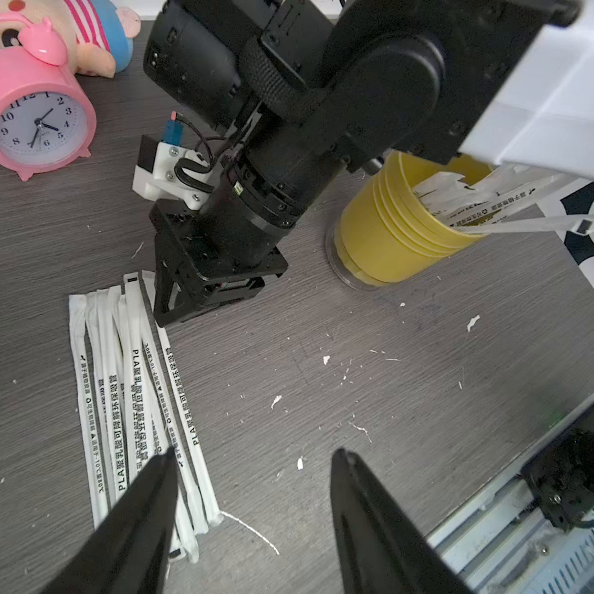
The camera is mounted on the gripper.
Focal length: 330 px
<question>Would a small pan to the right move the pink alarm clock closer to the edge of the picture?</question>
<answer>Yes</answer>
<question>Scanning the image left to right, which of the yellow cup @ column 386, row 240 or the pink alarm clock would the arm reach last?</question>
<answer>The yellow cup</answer>
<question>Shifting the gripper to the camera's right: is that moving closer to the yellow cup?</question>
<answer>Yes</answer>
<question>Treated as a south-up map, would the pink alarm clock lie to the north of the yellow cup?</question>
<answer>No</answer>
